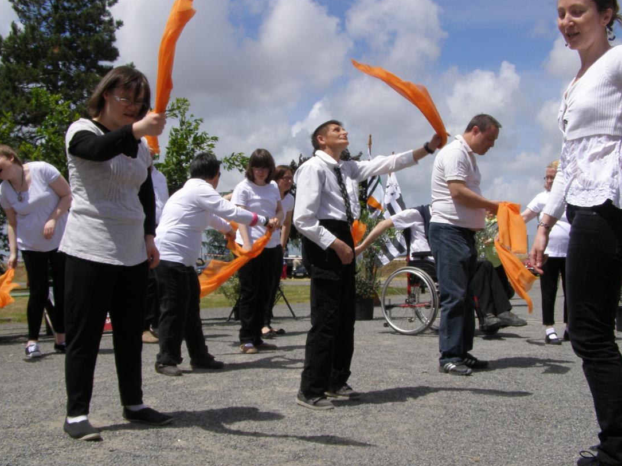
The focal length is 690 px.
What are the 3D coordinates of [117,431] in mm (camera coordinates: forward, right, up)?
(4078, -1130, -1166)

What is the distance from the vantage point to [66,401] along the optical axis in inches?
182

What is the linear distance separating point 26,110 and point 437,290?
3274 cm

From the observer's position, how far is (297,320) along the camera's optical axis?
11.3 metres

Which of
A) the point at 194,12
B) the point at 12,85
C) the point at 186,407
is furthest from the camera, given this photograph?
the point at 12,85

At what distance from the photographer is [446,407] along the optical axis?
4.59 metres

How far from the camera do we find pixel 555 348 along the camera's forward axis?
755 centimetres

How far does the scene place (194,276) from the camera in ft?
21.1

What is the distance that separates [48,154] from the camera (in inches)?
522

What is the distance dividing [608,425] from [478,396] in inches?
77.2

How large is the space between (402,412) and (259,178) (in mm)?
3880

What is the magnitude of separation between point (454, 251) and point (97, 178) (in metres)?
3.19

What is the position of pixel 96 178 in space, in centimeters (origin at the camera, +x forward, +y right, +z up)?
(401, -123, 31)

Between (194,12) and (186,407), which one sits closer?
(194,12)

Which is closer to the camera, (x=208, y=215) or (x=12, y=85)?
(x=208, y=215)

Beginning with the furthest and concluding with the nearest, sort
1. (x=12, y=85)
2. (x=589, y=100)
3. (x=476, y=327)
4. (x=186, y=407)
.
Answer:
1. (x=12, y=85)
2. (x=476, y=327)
3. (x=186, y=407)
4. (x=589, y=100)

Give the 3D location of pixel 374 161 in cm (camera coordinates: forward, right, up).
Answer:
(536, 49, 55)

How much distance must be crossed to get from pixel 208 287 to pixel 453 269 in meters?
2.84

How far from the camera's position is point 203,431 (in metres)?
4.08

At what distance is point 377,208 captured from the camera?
10.9m

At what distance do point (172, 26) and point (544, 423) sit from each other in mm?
3154

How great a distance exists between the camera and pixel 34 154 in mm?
13040

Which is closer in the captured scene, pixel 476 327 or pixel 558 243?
pixel 558 243
